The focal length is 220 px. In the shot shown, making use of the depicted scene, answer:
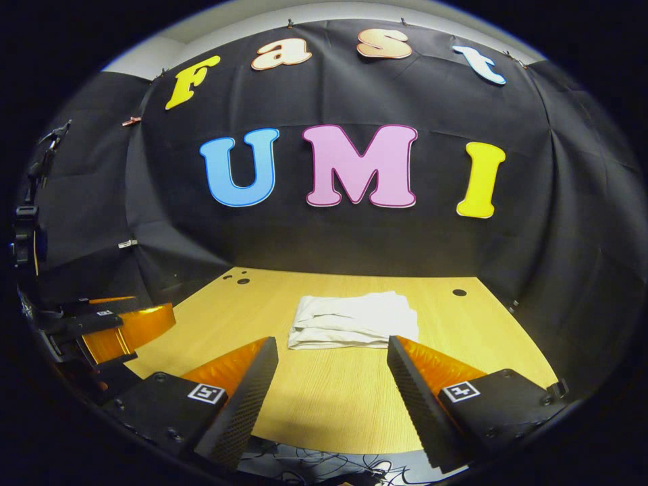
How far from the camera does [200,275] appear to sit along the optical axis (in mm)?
938

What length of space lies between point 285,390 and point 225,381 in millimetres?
355

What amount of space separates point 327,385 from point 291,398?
0.082 m

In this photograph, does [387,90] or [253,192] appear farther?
[253,192]

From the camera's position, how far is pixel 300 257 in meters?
0.868

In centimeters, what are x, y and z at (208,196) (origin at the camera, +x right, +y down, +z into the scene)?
(-45.9, -21.4, 75.8)

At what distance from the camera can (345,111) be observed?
1.893 ft

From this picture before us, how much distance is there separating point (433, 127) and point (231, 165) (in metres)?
0.719

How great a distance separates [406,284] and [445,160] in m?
0.541

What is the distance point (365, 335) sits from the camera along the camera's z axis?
486 millimetres

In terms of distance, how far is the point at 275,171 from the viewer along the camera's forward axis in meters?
0.707

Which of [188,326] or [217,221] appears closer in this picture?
[188,326]

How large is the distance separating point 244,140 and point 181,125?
327 millimetres

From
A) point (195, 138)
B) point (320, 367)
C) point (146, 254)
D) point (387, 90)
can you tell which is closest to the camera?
point (320, 367)

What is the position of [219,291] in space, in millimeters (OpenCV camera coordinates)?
(-424, 218, 785)

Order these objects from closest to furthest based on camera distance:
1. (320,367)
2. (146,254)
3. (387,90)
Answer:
(320,367) < (387,90) < (146,254)

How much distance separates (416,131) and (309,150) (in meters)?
0.362

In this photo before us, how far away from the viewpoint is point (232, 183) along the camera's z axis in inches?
28.32

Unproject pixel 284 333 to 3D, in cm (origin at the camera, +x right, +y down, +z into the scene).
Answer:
(-11.0, 27.9, 53.8)

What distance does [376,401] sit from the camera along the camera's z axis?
0.287m

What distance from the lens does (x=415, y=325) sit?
52.4cm

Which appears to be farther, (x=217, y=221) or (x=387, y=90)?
(x=217, y=221)

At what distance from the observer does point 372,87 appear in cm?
52.2
